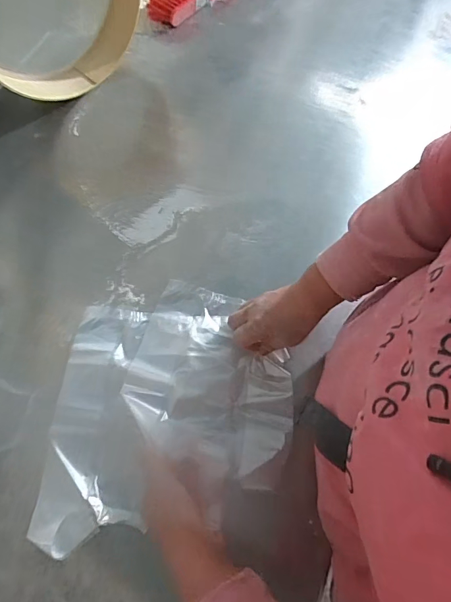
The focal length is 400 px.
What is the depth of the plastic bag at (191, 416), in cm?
50.3
